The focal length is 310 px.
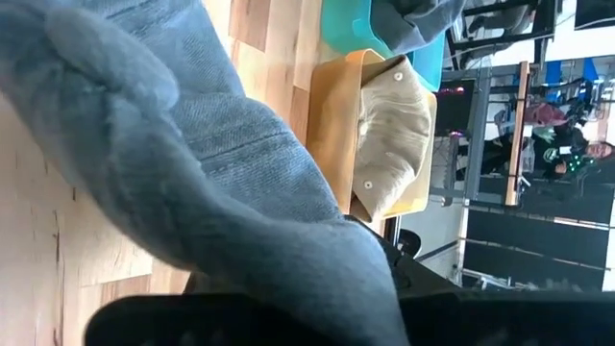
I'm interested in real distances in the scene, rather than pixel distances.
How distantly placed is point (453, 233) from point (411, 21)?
14.983 ft

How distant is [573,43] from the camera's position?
2960 millimetres

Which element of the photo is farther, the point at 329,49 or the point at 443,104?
the point at 443,104

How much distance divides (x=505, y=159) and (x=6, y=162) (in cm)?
339.0

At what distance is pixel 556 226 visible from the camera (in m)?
4.013

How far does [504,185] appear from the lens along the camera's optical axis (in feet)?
8.838

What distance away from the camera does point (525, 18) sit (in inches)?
119.71

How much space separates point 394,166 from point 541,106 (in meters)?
3.086

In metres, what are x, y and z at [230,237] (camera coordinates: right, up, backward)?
(-0.017, -0.013, -0.065)

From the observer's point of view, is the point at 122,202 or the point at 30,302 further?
the point at 30,302

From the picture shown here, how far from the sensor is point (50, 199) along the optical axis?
17.9 cm

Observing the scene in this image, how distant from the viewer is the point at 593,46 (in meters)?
2.974

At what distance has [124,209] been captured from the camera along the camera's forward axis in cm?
7.1

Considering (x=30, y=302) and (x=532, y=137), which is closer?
(x=30, y=302)

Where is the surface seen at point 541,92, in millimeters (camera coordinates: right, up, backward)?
(2099, 741, -2839)

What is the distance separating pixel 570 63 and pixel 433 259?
8.413 ft

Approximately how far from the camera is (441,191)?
10.071 feet

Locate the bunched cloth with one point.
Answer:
(193, 144)
